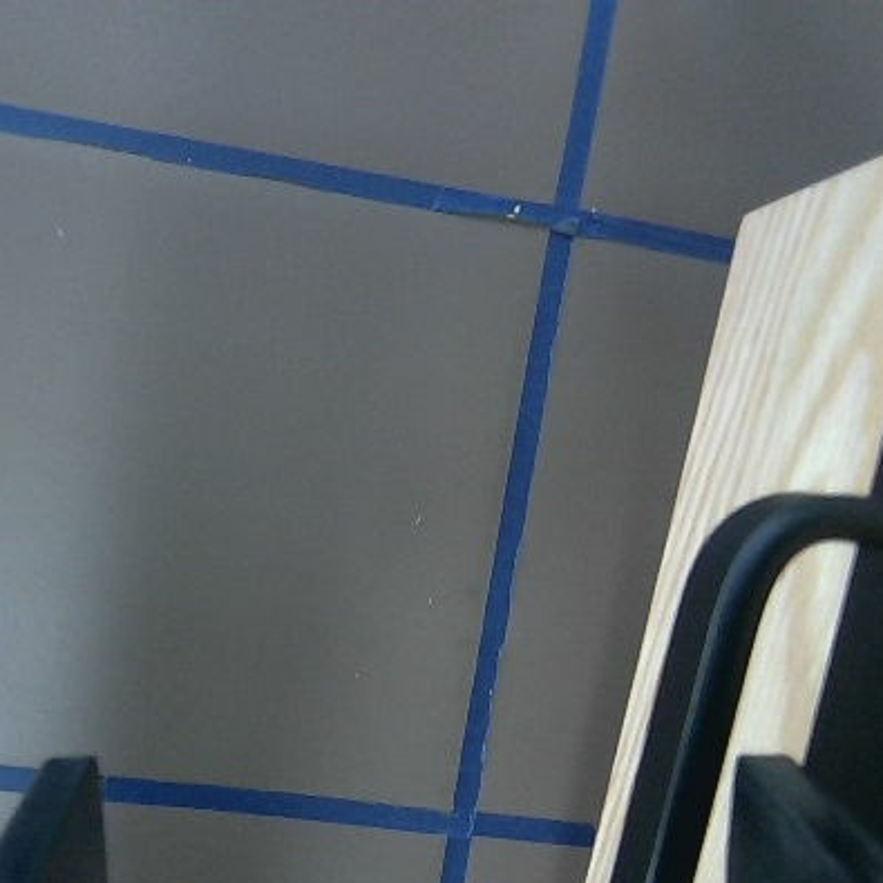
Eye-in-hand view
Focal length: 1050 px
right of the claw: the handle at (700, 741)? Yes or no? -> Yes.
